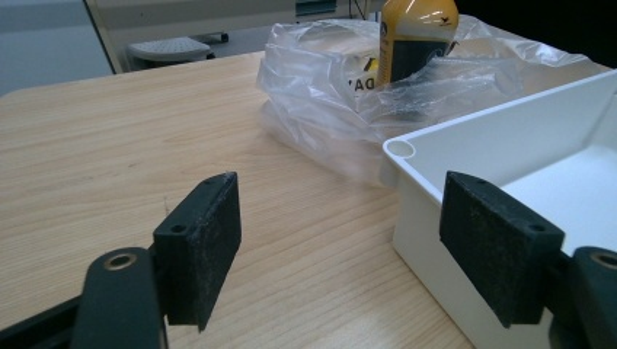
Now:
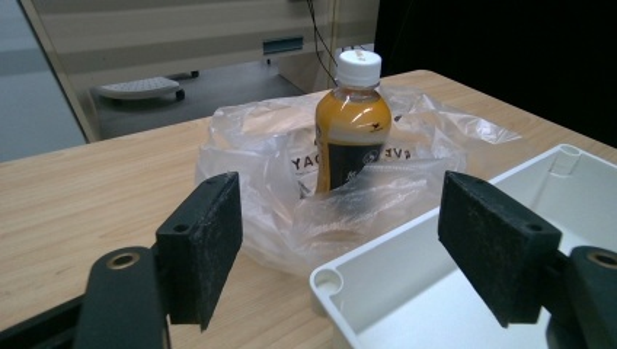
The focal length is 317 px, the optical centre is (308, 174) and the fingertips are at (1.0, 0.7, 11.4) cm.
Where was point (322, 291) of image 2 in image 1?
[396, 155]
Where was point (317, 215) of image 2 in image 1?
[384, 102]
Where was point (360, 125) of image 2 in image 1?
[428, 20]
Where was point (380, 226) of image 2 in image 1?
[449, 112]
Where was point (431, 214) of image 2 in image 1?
[499, 108]
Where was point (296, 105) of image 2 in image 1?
[350, 27]
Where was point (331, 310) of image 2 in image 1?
[406, 168]
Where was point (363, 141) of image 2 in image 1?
[430, 36]
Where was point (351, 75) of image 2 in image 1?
out of view
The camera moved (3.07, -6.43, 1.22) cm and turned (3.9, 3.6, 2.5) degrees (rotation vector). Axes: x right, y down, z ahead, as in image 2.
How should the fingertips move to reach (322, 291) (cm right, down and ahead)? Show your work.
In image 1: (396, 155)
Lens distortion: small
Without the rotation = (396, 155) rotated by (-3.9, -3.6, -2.5) degrees = (374, 173)
Parallax in y = 173 - 291 = -118 px
Pixels from centre = 173 - 174 = -1 px
Depth = (focal length · move down - pixels from centre · move ahead) / parallax = (317 · (-6.43) - (-1) · 1.22) / (-118) = (-2038.31 - (-1.22)) / (-118) = -2037.09 / (-118) = 17.3 cm
Right of the camera = (x - centre x) · depth / focal length = (322 - 308) · 17.3 / 317 = 0.8 cm
Down from the camera = (y - centre y) · depth / focal length = (291 - 174) · 17.3 / 317 = 6.4 cm
Offset = (right, down, depth) - fingertips = (0.8, 6.4, 17.3) - (1.0, 0.7, 11.4) = (-0.2, 5.7, 5.9) cm
Between the fingers? no
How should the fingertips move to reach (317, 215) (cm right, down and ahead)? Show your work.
In image 1: (384, 102)
Lens distortion: small
Without the rotation = (384, 102) rotated by (-3.9, -3.6, -2.5) degrees = (360, 122)
Parallax in y = 122 - 215 = -93 px
Pixels from centre = 122 - 174 = -52 px
Depth = (focal length · move down - pixels from centre · move ahead) / parallax = (317 · (-6.43) - (-52) · 1.22) / (-93) = (-2038.31 - (-63.44)) / (-93) = -1974.87 / (-93) = 21.2 cm
Right of the camera = (x - centre x) · depth / focal length = (317 - 308) · 21.2 / 317 = 0.6 cm
Down from the camera = (y - centre y) · depth / focal length = (215 - 174) · 21.2 / 317 = 2.7 cm
Offset = (right, down, depth) - fingertips = (0.6, 2.7, 21.2) - (1.0, 0.7, 11.4) = (-0.4, 2.0, 9.8) cm
Between the fingers? no
